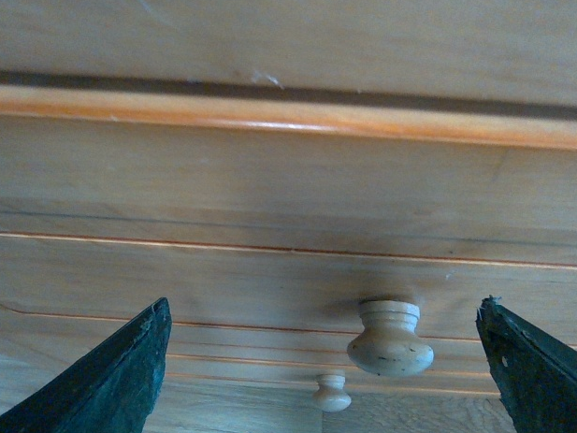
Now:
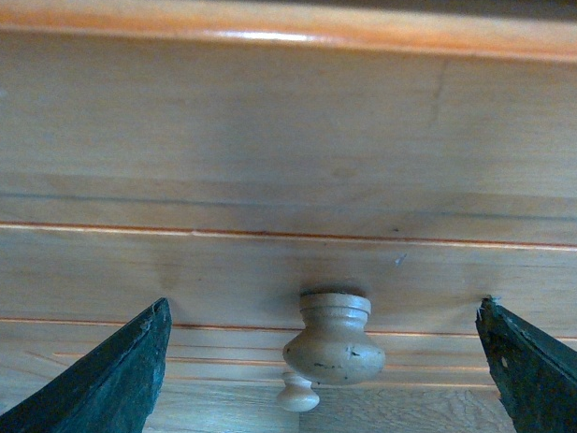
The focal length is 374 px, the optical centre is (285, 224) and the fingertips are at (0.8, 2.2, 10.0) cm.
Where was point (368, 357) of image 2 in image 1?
[422, 353]
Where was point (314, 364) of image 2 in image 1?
[378, 357]
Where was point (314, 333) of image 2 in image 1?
[376, 333]
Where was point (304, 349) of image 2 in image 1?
[369, 345]
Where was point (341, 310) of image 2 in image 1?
[397, 315]
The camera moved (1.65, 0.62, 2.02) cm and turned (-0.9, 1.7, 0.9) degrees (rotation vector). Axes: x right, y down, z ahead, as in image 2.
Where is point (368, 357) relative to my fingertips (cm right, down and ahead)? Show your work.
Match in image 1: (422, 353)
Lens distortion: small
Corrected for the turn = (422, 353) rotated by (0.9, -1.7, -0.9) degrees = (411, 343)
Parallax in x = 411 - 368 = 43 px
Pixels from centre = 411 - 285 = 126 px
Depth = (focal length * move right - pixels from centre * move ahead) / parallax = (374 * 1.65 - 126 * 2.02) / 43 = (617.1 - 254.52) / 43 = 362.58 / 43 = 8.4 cm
Right of the camera = (x - centre x) * depth / focal length = (368 - 285) * 8.4 / 374 = 1.9 cm
Down from the camera = (y - centre y) * depth / focal length = (357 - 224) * 8.4 / 374 = 3.0 cm
From the fingertips = (right, down, depth) - fingertips = (1.9, 3.0, 8.4) - (0.8, 2.2, 10.0) = (1.1, 0.8, -1.6) cm
Is that point where the fingertips would close? yes
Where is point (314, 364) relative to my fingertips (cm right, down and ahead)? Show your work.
Match in image 1: (378, 357)
Lens distortion: small
Corrected for the turn = (378, 357) rotated by (0.9, -1.7, -0.9) degrees = (368, 348)
Parallax in x = 368 - 314 = 54 px
Pixels from centre = 368 - 285 = 83 px
Depth = (focal length * move right - pixels from centre * move ahead) / parallax = (374 * 1.65 - 83 * 2.02) / 54 = (617.1 - 167.66) / 54 = 449.44 / 54 = 8.3 cm
Right of the camera = (x - centre x) * depth / focal length = (314 - 285) * 8.3 / 374 = 0.6 cm
Down from the camera = (y - centre y) * depth / focal length = (364 - 224) * 8.3 / 374 = 3.1 cm
From the fingertips = (right, down, depth) - fingertips = (0.6, 3.1, 8.3) - (0.8, 2.2, 10.0) = (-0.2, 0.9, -1.7) cm
Is that point where the fingertips would close? yes
